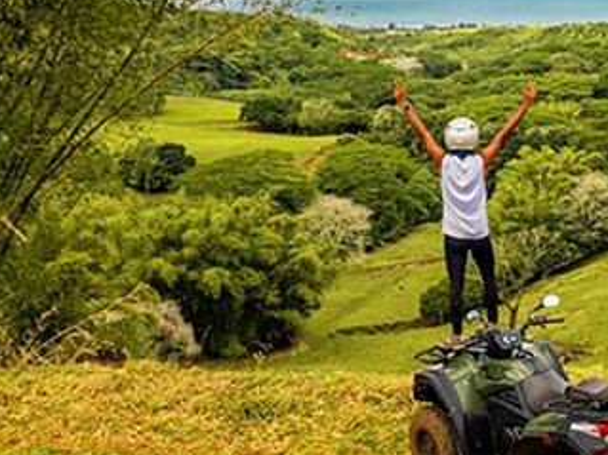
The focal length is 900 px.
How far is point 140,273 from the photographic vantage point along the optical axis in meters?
39.8

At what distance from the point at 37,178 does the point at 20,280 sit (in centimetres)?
172

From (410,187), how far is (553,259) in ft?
70.4

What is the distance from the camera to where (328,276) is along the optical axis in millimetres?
44654

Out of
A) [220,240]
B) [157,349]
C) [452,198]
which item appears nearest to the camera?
[452,198]

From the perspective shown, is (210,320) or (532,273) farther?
(532,273)

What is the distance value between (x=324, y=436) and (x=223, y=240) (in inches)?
1346

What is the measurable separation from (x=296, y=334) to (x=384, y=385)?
1468 inches

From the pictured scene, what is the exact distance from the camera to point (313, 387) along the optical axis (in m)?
8.35

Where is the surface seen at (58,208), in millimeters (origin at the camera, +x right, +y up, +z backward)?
(-3322, 259, -13449)

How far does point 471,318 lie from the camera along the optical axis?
6.44 m

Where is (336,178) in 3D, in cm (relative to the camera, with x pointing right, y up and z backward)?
(281, 403, -7453)

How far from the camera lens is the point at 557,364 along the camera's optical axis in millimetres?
6033

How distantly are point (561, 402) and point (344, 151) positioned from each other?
75.6m

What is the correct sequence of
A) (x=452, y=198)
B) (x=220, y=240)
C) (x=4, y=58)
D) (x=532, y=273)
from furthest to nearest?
(x=532, y=273) > (x=220, y=240) > (x=4, y=58) > (x=452, y=198)

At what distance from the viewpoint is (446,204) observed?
24.1 feet

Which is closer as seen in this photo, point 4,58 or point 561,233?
point 4,58

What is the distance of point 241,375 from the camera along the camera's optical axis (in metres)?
8.73

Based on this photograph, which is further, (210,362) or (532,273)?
(532,273)

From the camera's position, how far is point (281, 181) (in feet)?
233

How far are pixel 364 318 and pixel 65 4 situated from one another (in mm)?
41073

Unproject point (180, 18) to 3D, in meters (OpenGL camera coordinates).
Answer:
(-1.41, 2.49, -11.23)

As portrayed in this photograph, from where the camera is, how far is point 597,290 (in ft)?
146
